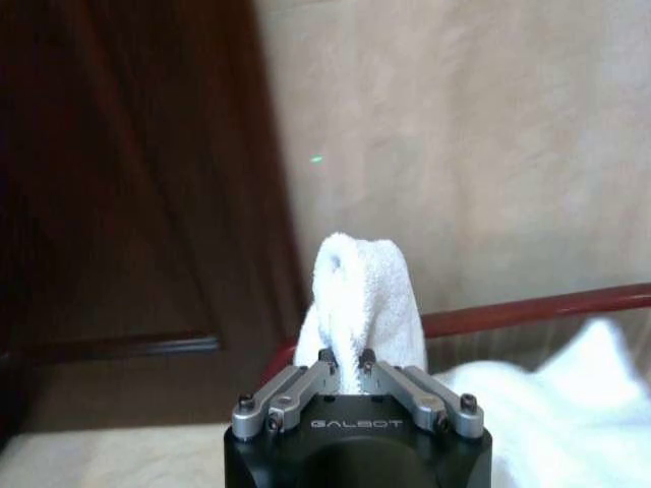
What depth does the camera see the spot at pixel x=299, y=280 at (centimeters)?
37.5 centimeters
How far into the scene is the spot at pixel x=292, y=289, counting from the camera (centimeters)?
37.8 centimeters
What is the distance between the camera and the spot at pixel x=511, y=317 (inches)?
13.0 inches
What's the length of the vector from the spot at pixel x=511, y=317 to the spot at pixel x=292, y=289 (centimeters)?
23.2 centimeters
